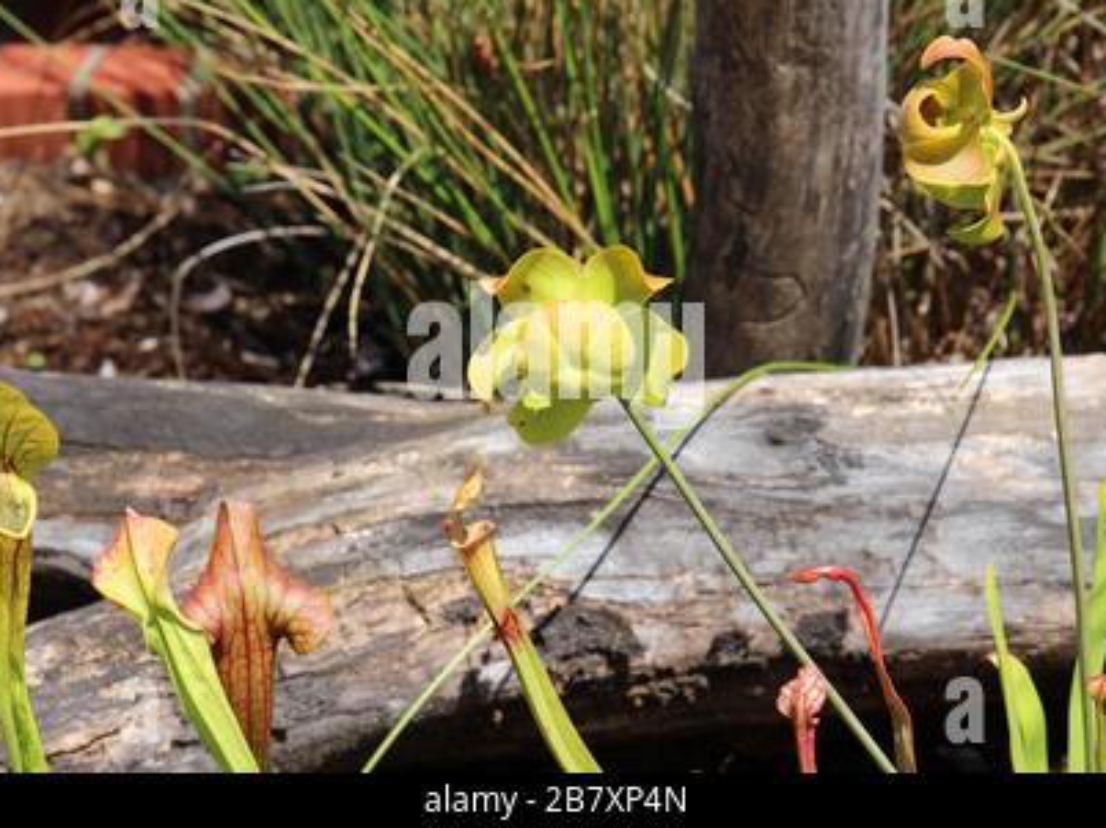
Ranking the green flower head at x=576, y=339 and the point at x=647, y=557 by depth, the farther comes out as the point at x=647, y=557.
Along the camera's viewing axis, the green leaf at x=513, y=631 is 35.1 in out.
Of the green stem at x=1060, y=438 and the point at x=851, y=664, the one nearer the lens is the green stem at x=1060, y=438.
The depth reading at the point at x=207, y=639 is 34.7 in.
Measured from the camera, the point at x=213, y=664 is 34.8 in away.
